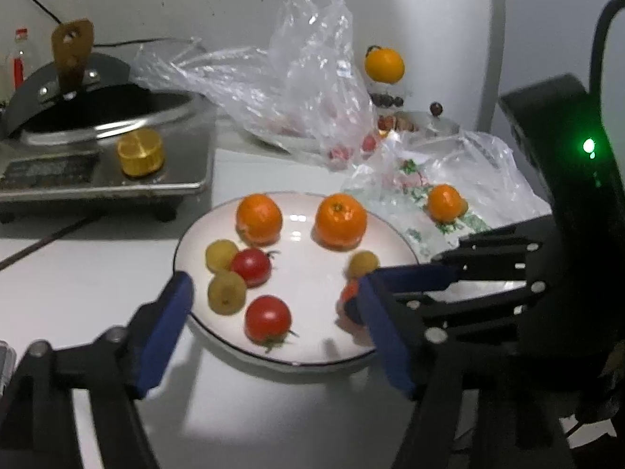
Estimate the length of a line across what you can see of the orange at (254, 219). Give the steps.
Physical span ≈ 3.7 cm
Edge pixels: (236, 219), (282, 219)
Span in the image = 282 - 236 = 46 px
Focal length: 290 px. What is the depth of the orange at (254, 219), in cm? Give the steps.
Distance = focal length × physical span / span in the image = 290 × 3.7 / 46 = 23.3 cm
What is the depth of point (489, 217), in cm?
31.6
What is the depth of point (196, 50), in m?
0.461
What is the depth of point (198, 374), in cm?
14.3
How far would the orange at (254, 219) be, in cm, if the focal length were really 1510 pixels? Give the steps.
Distance = focal length × physical span / span in the image = 1510 × 3.7 / 46 = 121.5 cm
